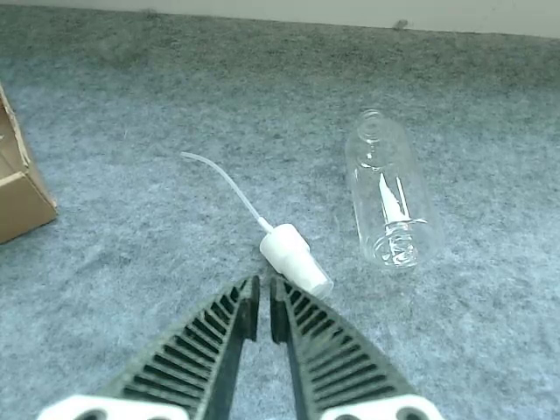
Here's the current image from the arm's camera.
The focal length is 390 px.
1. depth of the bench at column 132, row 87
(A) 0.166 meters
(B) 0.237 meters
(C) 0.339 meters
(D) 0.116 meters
(C) 0.339 meters
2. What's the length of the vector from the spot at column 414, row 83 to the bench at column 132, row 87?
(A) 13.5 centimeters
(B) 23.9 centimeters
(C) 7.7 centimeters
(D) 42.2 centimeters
(B) 23.9 centimeters
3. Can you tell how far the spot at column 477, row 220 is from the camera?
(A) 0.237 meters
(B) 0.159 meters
(A) 0.237 meters
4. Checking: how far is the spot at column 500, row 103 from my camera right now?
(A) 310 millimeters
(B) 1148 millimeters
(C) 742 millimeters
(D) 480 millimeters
(A) 310 millimeters
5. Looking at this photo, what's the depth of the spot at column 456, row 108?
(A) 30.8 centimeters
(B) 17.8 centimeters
(A) 30.8 centimeters
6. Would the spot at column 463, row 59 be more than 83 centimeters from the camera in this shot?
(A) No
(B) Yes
(A) No
